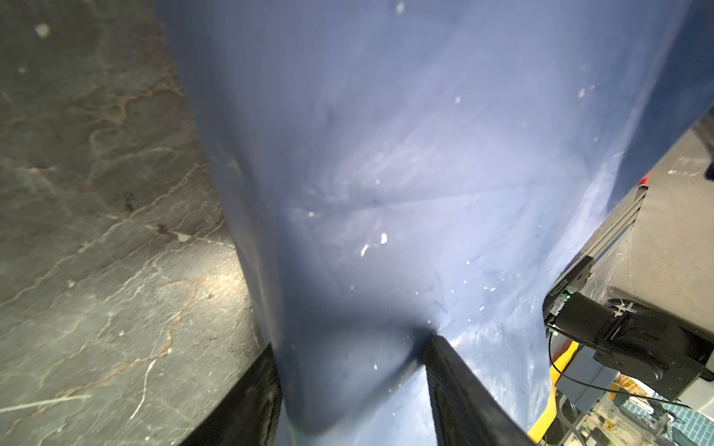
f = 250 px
more distant of point <99, 148> / point <59, 417>: point <59, 417>
point <113, 302> depth (from camera): 96 millimetres
point <167, 36> camera distance: 78 millimetres
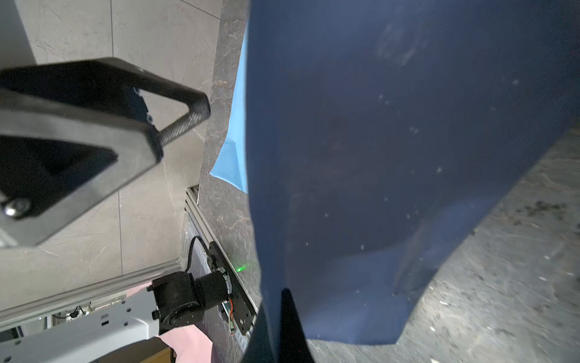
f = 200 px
more distant of point <288, 289> / point <462, 250>: point <462, 250>
point <385, 322> depth (from camera): 203 millimetres
point <74, 37> camera distance: 376 millimetres
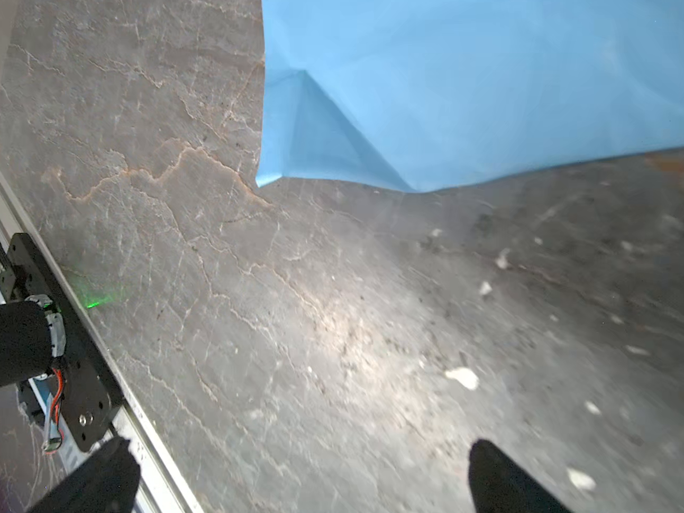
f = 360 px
more distant of point <181, 131> / point <661, 356>: point <181, 131>
point <533, 267> depth (from camera): 154 millimetres
point <15, 135> camera distance: 321 millimetres
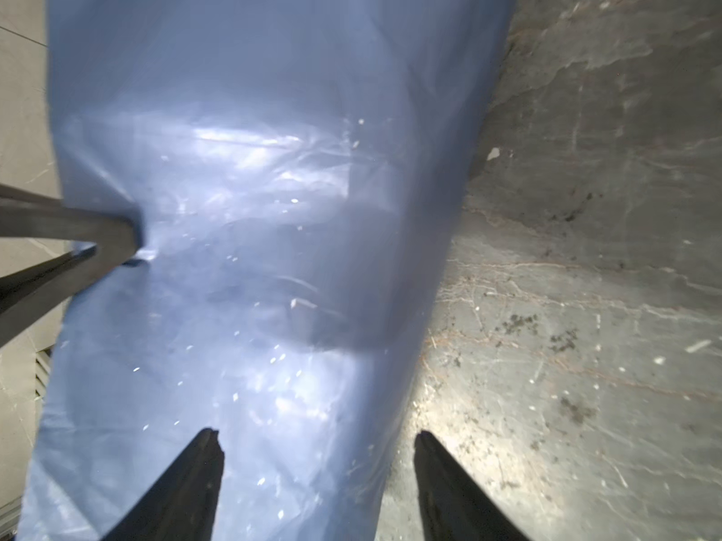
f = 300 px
more distant of point <1, 231> / point <641, 390>: point <641, 390>
point <185, 504> depth (from camera): 66 millimetres
point <522, 450> camera distance: 174 millimetres
